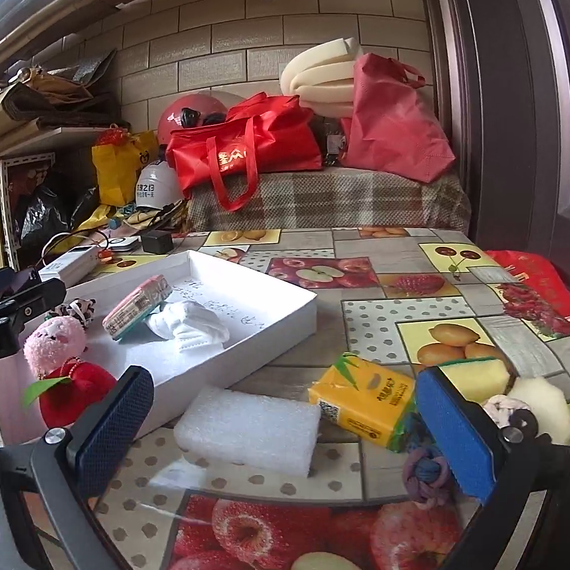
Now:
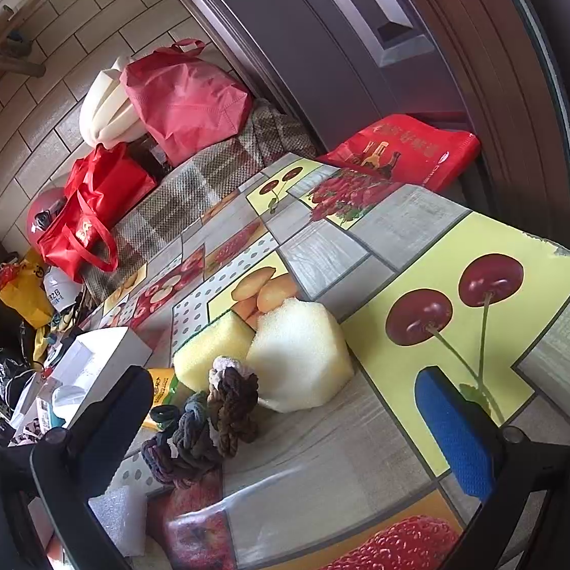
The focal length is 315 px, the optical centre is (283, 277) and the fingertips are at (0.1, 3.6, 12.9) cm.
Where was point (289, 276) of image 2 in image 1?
[498, 350]
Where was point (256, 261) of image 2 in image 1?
[453, 316]
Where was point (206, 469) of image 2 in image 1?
[452, 495]
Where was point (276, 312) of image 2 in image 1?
[525, 381]
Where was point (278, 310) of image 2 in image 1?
[525, 380]
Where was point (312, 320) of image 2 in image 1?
[560, 401]
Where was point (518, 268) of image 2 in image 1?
out of view
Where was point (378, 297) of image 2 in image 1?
out of view
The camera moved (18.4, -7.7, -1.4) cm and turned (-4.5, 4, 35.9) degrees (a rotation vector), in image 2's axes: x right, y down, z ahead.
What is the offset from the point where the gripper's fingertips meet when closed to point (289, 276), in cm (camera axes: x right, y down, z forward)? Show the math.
In image 1: (498, 350)
Lens distortion: too large to triangulate
Depth: about 27.9 cm
Right of the camera = (x - centre x) * depth / focal length = (289 - 283) * 27.9 / 315 = 0.5 cm
Down from the camera = (y - centre y) * depth / focal length = (276 - 277) * 27.9 / 315 = -0.1 cm
Offset = (right, down, depth) - fingertips = (0.5, -0.1, 27.9) - (0.1, 3.6, 12.9) = (0.4, -3.7, 15.0) cm
Between the fingers? no
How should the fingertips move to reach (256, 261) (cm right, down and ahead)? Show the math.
In image 1: (453, 316)
Lens distortion: too large to triangulate
Depth: about 34.7 cm
Right of the camera = (x - centre x) * depth / focal length = (256 - 283) * 34.7 / 315 = -3.0 cm
Down from the camera = (y - centre y) * depth / focal length = (261 - 277) * 34.7 / 315 = -1.8 cm
Offset = (right, down, depth) - fingertips = (-3.0, -1.8, 34.7) - (0.1, 3.6, 12.9) = (-3.1, -5.4, 21.8) cm
Between the fingers? no
